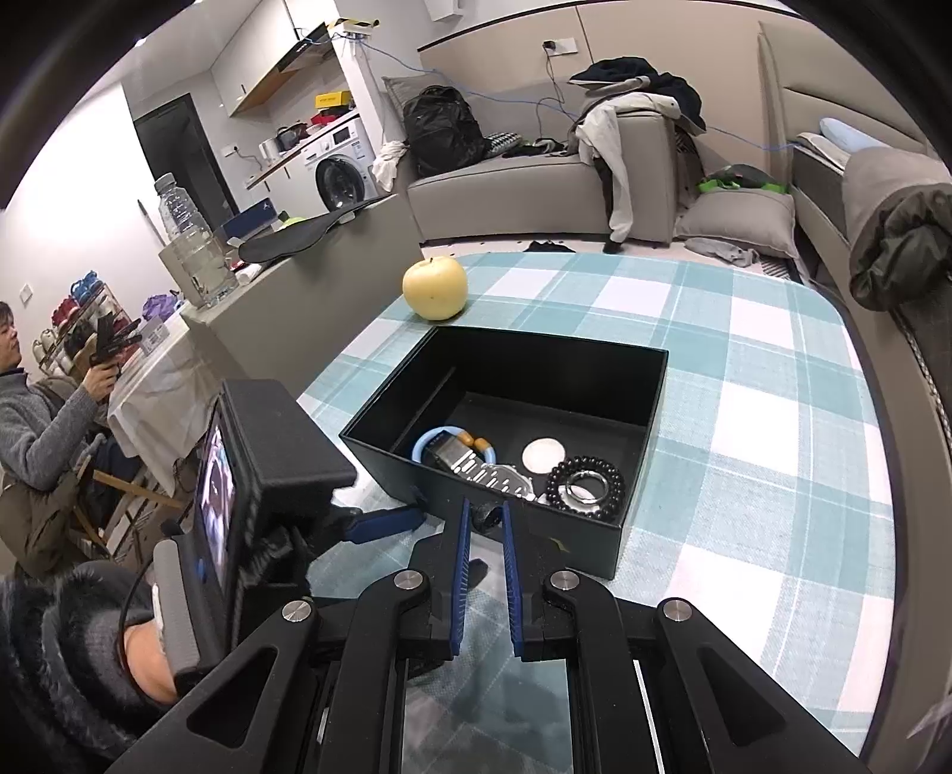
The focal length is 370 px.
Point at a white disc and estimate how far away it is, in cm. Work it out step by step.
Location: (543, 452)
Edges: (526, 468), (558, 441)
Size in the image = sqrt((558 - 526)^2 + (468 - 441)^2) = 42 px
Real size ≈ 3.0 cm
Distance from the camera = focal length * real size / size in the image = 370 * 3.0 / 42 = 26.4 cm
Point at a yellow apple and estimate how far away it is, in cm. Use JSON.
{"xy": [434, 283], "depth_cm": 37.5}
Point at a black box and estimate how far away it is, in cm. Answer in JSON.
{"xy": [517, 388], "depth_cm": 28.0}
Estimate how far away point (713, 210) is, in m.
1.005
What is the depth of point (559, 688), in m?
0.149
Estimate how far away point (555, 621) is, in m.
0.070
